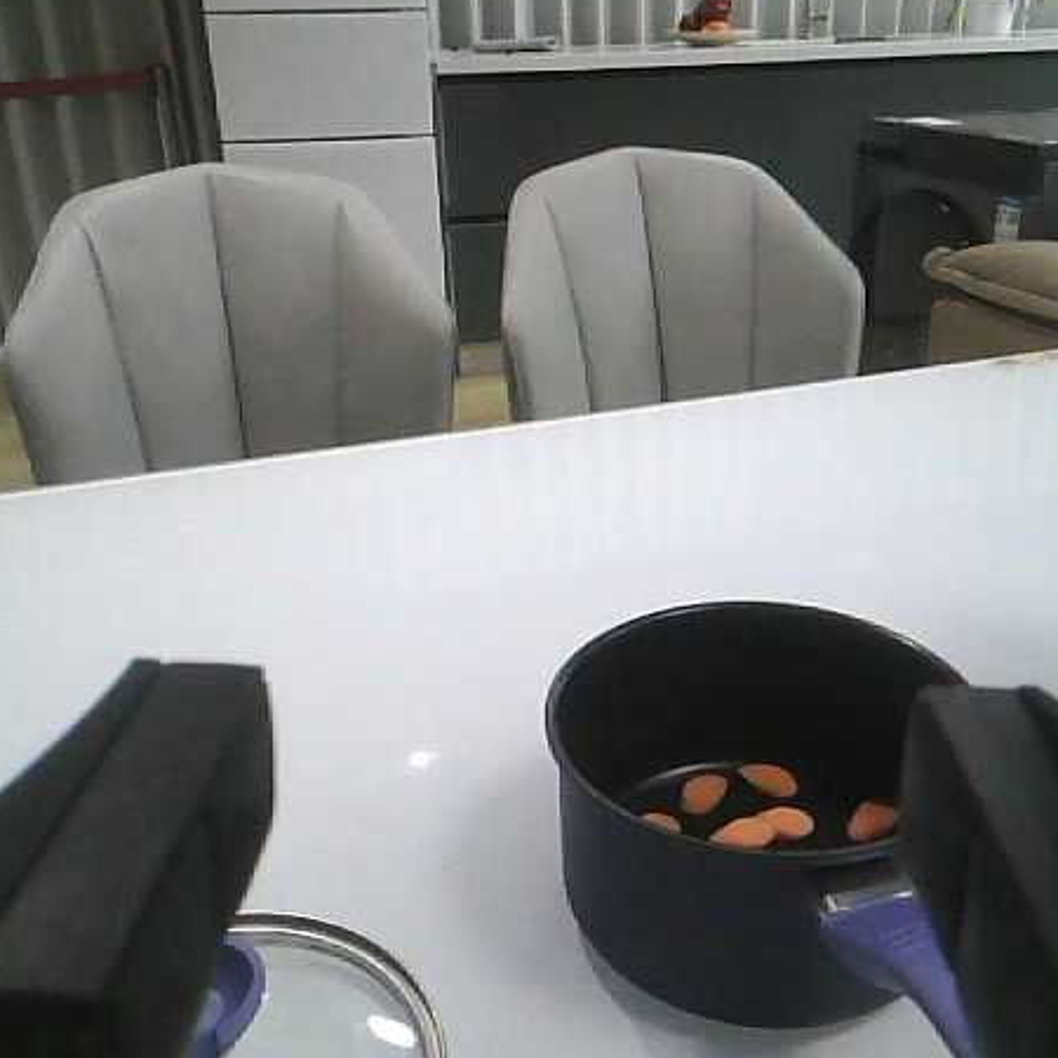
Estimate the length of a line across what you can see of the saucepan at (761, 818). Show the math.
Real size: about 17.7 cm
Opposite edges: (749, 603), (774, 1025)
Apparent size = sqrt((774 - 749)^2 + (1025 - 603)^2) = 423 px
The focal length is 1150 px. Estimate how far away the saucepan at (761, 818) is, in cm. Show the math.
Distance = focal length * real size / apparent size = 1150 * 17.7 / 423 = 48.1 cm
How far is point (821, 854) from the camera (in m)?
0.37
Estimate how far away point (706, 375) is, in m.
1.52
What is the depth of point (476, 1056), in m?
0.41
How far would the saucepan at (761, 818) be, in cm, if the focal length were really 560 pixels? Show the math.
Distance = focal length * real size / apparent size = 560 * 17.7 / 423 = 23.4 cm
